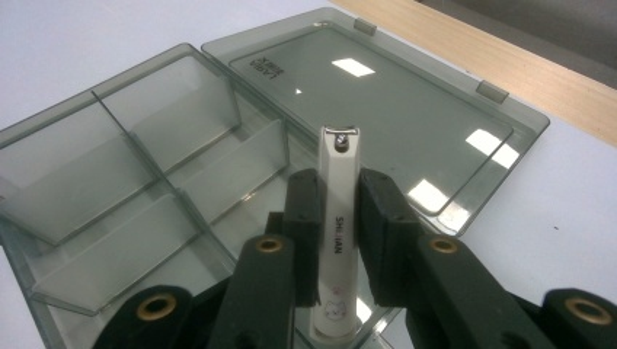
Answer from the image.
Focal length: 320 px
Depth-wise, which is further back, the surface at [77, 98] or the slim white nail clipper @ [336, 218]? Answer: the surface at [77, 98]
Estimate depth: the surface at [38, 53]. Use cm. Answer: around 26.7 cm
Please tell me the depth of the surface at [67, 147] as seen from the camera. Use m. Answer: around 0.186 m
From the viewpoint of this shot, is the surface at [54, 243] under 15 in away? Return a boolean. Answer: true
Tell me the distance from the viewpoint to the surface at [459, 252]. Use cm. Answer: around 6.5 cm
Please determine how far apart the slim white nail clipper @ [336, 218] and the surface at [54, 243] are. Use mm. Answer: around 166 mm
